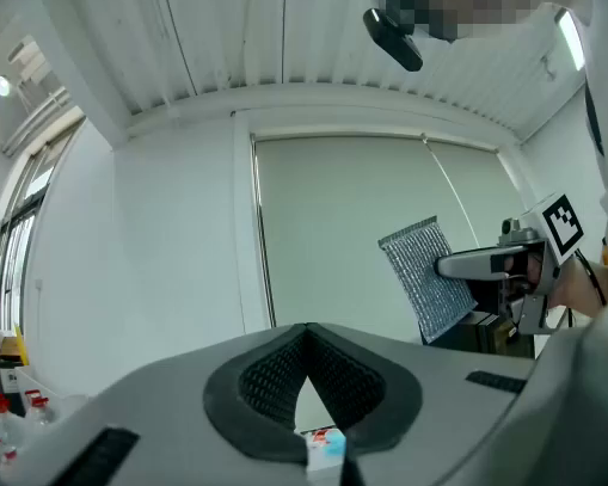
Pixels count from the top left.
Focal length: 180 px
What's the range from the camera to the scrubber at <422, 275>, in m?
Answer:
Approx. 0.192 m.
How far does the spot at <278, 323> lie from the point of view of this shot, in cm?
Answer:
Approx. 98.3 cm.
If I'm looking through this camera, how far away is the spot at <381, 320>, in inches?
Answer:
Approx. 40.9 in.
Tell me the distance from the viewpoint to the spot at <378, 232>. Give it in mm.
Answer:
Approx. 1223 mm.
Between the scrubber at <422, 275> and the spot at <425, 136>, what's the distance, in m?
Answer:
Approx. 2.219 m.
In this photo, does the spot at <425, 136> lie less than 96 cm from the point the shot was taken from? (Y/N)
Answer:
N.
